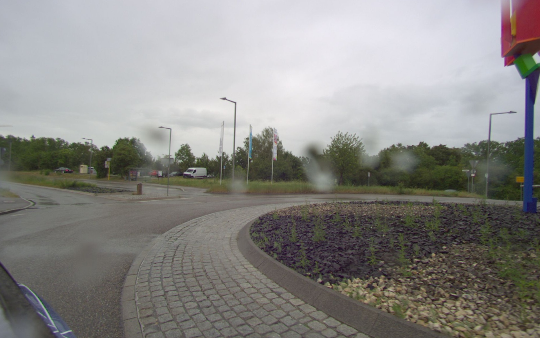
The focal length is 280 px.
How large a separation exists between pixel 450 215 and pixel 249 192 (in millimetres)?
18468

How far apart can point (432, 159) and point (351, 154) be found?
36089mm

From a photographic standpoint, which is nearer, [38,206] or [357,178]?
[38,206]

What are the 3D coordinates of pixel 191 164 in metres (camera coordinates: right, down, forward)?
(-17.50, -0.76, 65.84)

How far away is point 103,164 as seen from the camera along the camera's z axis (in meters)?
56.6

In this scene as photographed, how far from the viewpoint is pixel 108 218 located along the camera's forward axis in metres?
10.4

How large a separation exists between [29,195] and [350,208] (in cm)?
2402

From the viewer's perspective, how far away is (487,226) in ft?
17.1

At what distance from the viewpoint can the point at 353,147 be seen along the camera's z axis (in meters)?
34.4

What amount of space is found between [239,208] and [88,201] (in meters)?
11.4

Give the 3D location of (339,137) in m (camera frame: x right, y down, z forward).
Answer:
(9.32, -3.82, 35.71)

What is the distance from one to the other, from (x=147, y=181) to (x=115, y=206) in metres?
40.3

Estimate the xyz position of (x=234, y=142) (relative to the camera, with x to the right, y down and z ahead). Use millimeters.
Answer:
(-2921, -2346, 26315)

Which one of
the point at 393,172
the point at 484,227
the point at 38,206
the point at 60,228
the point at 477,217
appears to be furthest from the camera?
the point at 393,172

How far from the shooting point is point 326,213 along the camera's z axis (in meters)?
9.63

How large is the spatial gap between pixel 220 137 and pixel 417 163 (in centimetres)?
4403

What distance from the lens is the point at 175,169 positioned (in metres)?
75.6

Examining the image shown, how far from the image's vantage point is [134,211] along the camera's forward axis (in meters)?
12.2

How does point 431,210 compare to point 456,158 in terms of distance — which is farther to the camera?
point 456,158

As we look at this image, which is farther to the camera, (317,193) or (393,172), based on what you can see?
(393,172)

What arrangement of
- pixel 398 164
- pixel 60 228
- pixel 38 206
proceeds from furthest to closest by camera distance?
pixel 398 164 → pixel 38 206 → pixel 60 228

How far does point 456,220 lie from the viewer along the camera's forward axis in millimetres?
6972

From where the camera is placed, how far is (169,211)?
12068mm
